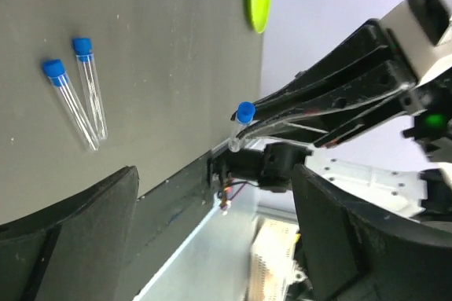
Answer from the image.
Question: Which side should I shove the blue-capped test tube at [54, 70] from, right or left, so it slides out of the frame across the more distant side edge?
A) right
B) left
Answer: B)

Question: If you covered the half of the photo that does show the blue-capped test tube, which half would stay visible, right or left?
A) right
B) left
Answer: A)

